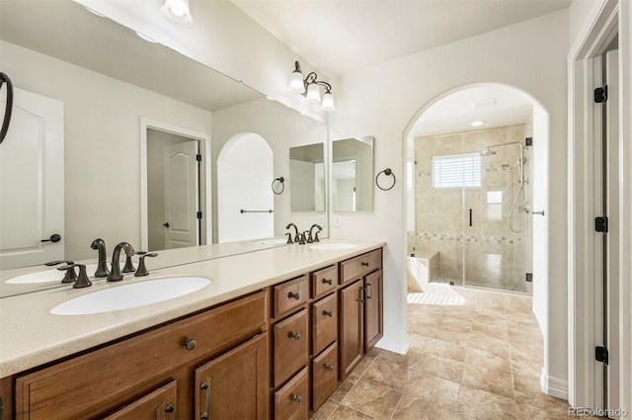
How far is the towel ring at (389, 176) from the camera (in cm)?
239.6
